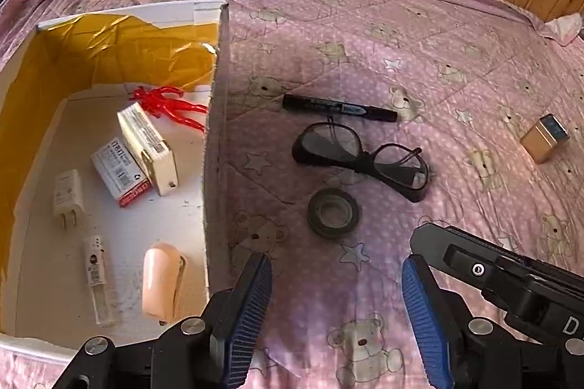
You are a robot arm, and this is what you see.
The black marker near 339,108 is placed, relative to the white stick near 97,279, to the right in this shot.
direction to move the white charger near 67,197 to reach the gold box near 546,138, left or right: right
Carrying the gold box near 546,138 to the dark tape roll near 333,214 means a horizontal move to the left in the frame.
